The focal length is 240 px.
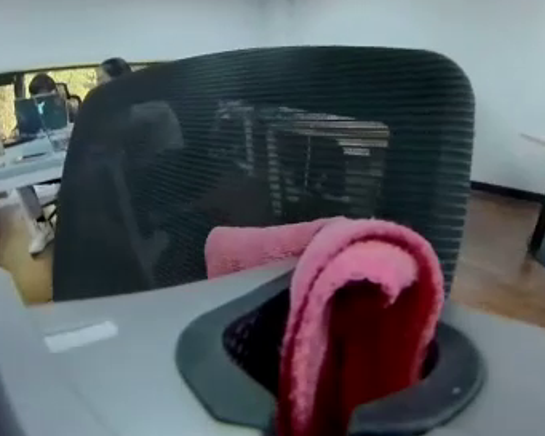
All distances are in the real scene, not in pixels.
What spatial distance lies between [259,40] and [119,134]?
368.9 centimetres

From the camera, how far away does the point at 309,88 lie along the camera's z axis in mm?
116

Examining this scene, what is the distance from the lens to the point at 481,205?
5.020ft

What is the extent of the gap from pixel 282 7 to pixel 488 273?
3.776m

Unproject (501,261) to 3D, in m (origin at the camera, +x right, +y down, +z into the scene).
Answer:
(1.241, 0.351, 1.031)

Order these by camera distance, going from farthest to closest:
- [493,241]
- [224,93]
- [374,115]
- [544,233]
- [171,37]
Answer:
[171,37]
[493,241]
[544,233]
[224,93]
[374,115]

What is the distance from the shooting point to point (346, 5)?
1.887 m

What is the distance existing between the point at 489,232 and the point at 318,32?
282.8 centimetres

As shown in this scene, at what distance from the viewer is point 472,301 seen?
2.997 feet

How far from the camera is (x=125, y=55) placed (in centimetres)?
231.3

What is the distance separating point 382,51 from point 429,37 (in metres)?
2.353

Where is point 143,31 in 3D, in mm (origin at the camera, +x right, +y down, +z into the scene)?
(-1677, -1993, 2245)

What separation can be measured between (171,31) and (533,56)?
379.9cm

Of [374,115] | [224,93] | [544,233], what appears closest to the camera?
[374,115]

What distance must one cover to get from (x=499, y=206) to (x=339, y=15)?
8.610 ft

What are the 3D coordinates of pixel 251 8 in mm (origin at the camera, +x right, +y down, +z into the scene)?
(-487, -2891, 2670)

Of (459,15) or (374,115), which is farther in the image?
(459,15)

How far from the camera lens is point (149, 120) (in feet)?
0.717

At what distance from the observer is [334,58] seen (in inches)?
4.02

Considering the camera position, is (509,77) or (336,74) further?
(509,77)

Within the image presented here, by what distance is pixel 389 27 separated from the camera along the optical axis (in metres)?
1.648

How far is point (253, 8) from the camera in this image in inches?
105.50

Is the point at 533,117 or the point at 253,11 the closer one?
the point at 533,117
